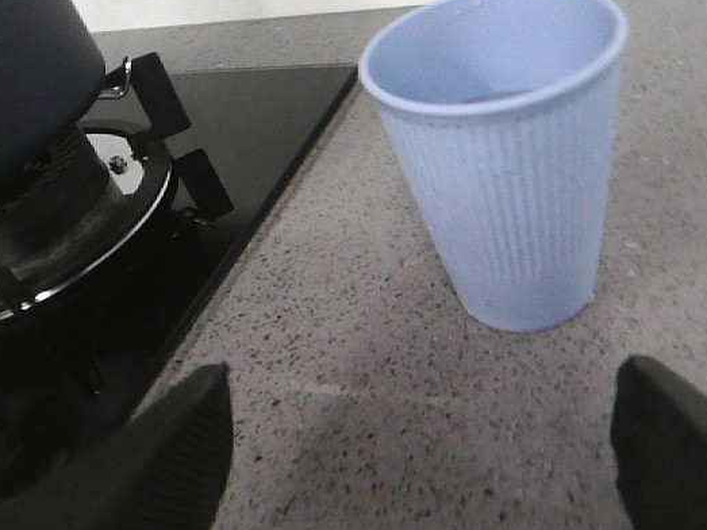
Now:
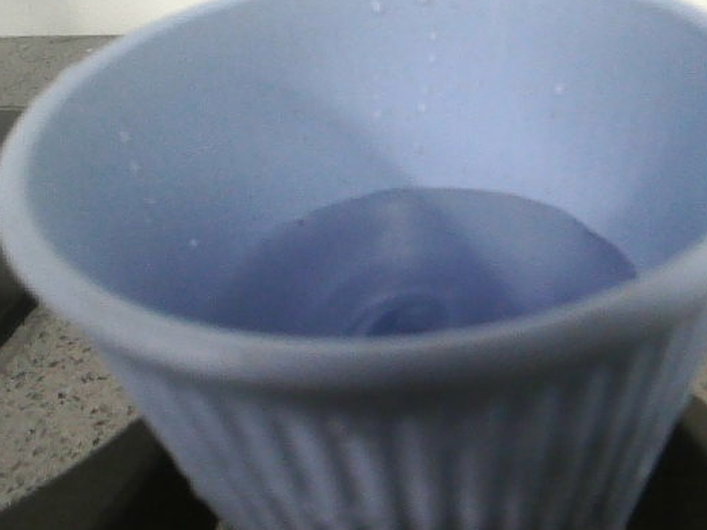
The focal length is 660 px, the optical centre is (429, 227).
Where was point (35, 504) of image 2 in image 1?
on the gripper
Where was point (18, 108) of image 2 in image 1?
[245, 69]
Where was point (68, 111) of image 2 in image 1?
[375, 47]
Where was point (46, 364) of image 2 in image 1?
[304, 203]
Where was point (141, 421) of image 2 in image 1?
on the gripper
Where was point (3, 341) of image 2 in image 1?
[278, 194]
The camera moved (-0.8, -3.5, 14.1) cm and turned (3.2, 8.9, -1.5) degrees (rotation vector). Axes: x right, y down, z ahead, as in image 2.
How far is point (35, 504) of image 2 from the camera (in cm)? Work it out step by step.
Match in image 1: it moves with the camera, so can't triangulate
Estimated depth ≈ 7.2 cm
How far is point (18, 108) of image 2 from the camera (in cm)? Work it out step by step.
Match in image 1: (245, 69)
Lens distortion: small
Without the rotation = (245, 69) rotated by (-3.2, -8.9, 1.5) degrees = (136, 93)
Disparity in x = 136 - 18 = 118 px
Pixels from centre = 136 - 429 = -293 px
Depth = (focal length × move right - pixels from centre × move ahead) / disparity = (660 × (-0.8) - (-293) × 14.1) / 118 = (-528 - (-4131.3)) / 118 = 3603.3 / 118 = 30.5 cm
